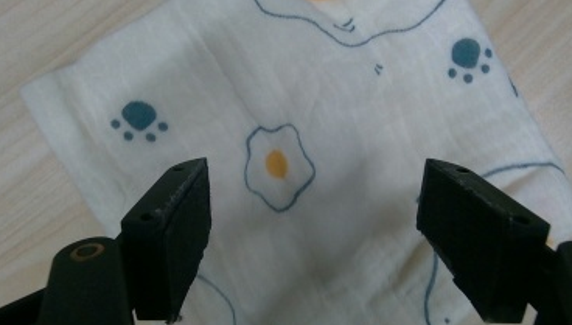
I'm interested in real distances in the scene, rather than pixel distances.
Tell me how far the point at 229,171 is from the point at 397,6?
0.292 feet

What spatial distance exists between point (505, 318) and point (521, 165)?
5.5 cm

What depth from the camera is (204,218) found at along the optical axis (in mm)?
93

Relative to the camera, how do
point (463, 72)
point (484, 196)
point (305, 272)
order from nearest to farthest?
1. point (484, 196)
2. point (305, 272)
3. point (463, 72)

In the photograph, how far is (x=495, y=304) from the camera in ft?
0.234

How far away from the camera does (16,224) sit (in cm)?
12.9

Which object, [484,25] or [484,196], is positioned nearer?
[484,196]

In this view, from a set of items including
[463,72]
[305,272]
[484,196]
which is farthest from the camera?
[463,72]

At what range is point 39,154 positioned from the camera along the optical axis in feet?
0.421

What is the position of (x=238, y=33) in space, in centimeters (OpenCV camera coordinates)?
(-1.8, -4.8, 12.6)

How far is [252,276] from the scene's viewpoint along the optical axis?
10.8 cm

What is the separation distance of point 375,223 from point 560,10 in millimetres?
108

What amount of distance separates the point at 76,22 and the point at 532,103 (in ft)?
0.579

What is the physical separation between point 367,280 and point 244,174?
56mm

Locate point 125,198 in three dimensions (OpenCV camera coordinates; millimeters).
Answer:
(-59, 13, 123)

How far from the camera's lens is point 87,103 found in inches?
4.95

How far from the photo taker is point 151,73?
126mm

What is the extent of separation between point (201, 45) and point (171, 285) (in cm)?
9.0

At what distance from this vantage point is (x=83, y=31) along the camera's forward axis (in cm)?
12.6

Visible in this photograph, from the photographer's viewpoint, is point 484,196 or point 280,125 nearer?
point 484,196

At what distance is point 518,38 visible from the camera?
0.128 metres

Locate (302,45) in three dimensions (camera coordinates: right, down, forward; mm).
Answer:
(6, -44, 127)
